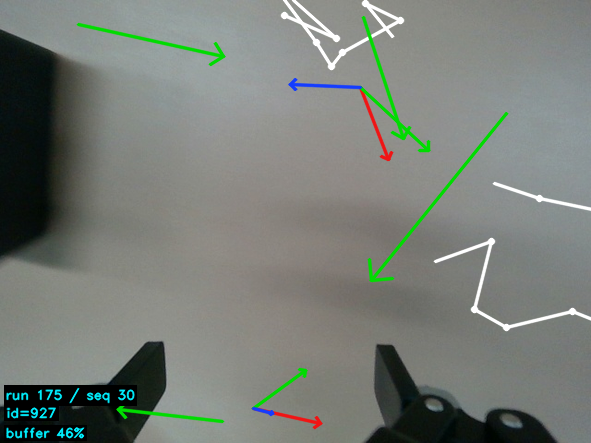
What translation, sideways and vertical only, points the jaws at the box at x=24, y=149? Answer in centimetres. 27.6 centimetres to the left, 11.3 centimetres up.
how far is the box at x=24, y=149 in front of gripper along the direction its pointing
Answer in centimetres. Approximately 22.7 centimetres.
